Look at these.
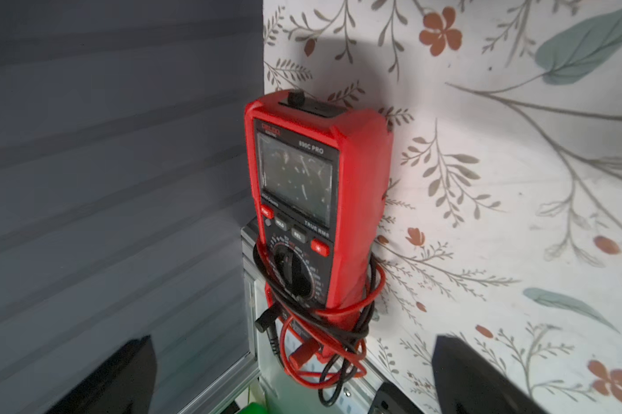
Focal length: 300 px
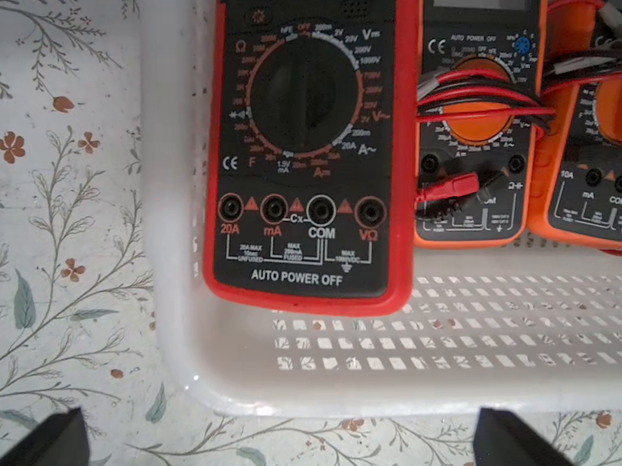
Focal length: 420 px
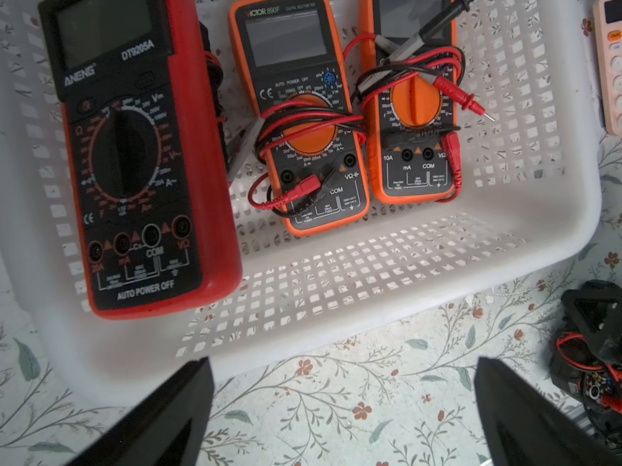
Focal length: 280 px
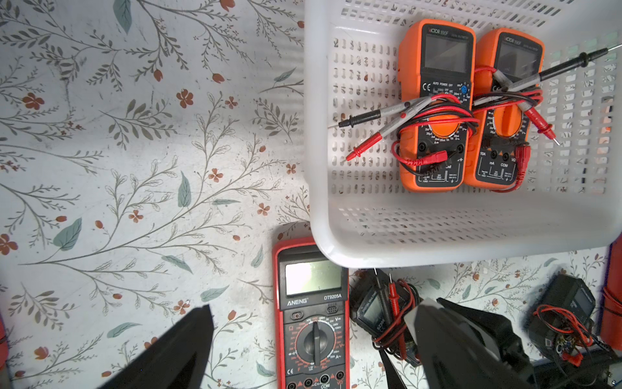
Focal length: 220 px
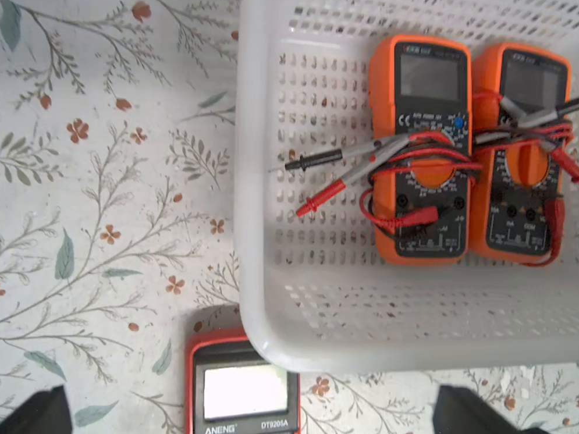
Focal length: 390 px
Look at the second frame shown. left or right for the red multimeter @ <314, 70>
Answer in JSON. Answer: {"value": "right"}
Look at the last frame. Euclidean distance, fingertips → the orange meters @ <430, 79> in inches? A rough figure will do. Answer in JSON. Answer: {"value_in": 12}
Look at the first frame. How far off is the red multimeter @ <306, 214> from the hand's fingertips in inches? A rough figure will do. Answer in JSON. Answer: {"value_in": 3}
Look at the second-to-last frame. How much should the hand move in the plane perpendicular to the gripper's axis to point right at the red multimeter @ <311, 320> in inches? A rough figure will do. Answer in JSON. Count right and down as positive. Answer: {"right_in": 0, "down_in": 5}
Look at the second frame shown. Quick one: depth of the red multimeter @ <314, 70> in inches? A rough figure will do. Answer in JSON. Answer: {"value_in": 7}
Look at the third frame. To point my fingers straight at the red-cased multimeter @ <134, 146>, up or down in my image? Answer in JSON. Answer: {"value": "up"}
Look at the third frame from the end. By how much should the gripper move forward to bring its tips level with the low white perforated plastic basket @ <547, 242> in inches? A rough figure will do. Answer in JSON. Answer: {"value_in": 4}
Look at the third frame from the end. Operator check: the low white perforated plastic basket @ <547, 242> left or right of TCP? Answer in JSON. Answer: {"value": "right"}
